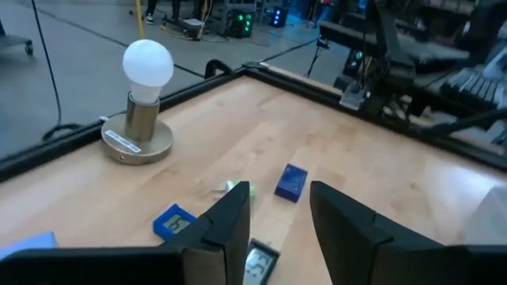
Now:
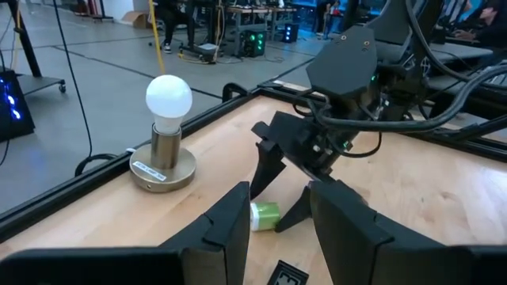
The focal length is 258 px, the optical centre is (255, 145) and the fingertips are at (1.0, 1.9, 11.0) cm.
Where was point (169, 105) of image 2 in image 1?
[148, 72]
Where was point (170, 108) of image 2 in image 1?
[149, 75]
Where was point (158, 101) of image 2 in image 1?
[136, 67]
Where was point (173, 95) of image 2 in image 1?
[153, 61]
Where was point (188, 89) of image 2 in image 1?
[170, 58]
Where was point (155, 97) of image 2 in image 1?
[133, 62]
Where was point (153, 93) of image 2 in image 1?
[131, 57]
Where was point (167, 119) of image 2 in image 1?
[145, 88]
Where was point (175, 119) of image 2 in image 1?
[154, 88]
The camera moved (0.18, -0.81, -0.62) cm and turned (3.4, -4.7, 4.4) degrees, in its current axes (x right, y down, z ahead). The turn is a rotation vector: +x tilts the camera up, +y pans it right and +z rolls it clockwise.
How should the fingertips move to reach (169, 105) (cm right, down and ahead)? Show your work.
Same point in image 1: (148, 72)
Lens distortion: small
Corrected for the turn = (148, 72) rotated by (-3.4, 4.7, -4.4) degrees = (169, 97)
Parallax in y = 97 - 105 = -8 px, too small to triangulate
Depth ≈ 32.2 cm
Right of the camera ≈ -10.9 cm
Down from the camera ≈ -5.0 cm
From the fingertips = (right, down, depth) - fingertips = (-10.9, -5.0, 32.2) - (1.0, 1.9, 11.0) = (-11.9, -6.9, 21.2) cm
Between the fingers? no
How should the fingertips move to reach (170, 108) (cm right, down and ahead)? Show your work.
Same point in image 1: (149, 75)
Lens distortion: small
Corrected for the turn = (149, 75) rotated by (-3.4, 4.7, -4.4) degrees = (170, 100)
Parallax in y = 100 - 108 = -8 px, too small to triangulate
Depth ≈ 32.4 cm
Right of the camera = (x - centre x) × depth / focal length = (170 - 255) × 32.4 / 258 = -10.7 cm
Down from the camera = (y - centre y) × depth / focal length = (108 - 145) × 32.4 / 258 = -4.6 cm
From the fingertips = (right, down, depth) - fingertips = (-10.7, -4.6, 32.4) - (1.0, 1.9, 11.0) = (-11.7, -6.5, 21.4) cm
Between the fingers? no
